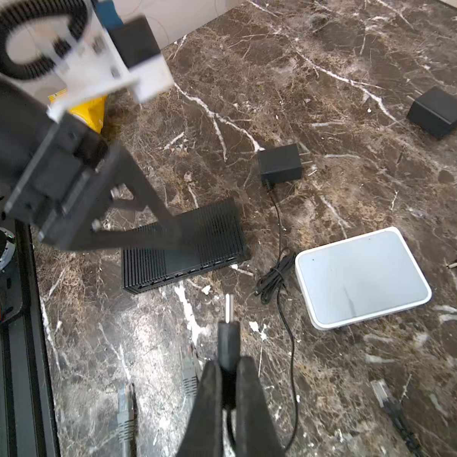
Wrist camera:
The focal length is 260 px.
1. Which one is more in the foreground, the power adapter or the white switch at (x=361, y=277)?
The white switch.
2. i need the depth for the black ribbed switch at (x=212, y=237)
0.279 m.
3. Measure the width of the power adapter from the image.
0.049 m.
